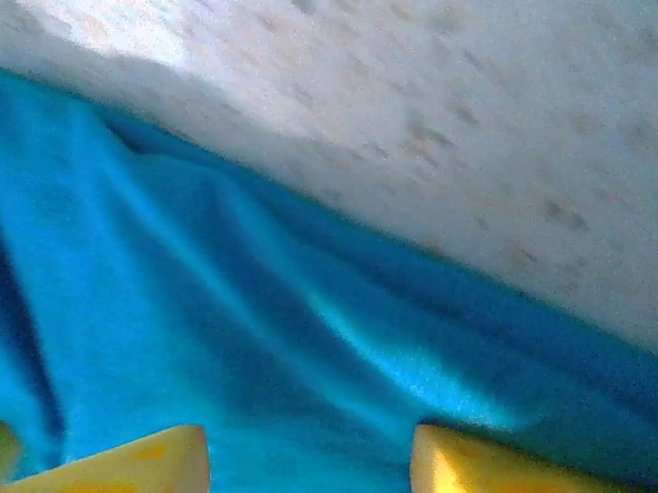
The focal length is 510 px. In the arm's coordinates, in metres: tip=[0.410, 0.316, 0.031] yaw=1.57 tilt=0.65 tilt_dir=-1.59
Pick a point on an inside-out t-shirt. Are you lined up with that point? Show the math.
Inside-out t-shirt: pixel (213, 337)
Where the gripper would land if it went straight down: (335, 425)
Gap right in the picture ≈ -0.029 m
Gap up in the picture ≈ 0.011 m
Picture right, in the arm's axes = (cos(yaw), sin(yaw)) = (cos(1.57), sin(1.57)) = (0.001, 1.000)
Picture up, in the arm's axes = (-sin(yaw), cos(yaw)) = (-1.000, 0.001)
Move = gap right · picture right + gap up · picture up = -0.029 · (0.001, 1.000) + 0.011 · (-1.000, 0.001) = (-0.011, -0.029) m
Goal = tip + move = (0.410, 0.316) + (-0.011, -0.029) = (0.399, 0.287) m
Distance to move = √((-0.011)² + (-0.029)²) = 0.031 m
Lined up (within 0.02 m)? 0.031 ≥ 0.02, so no
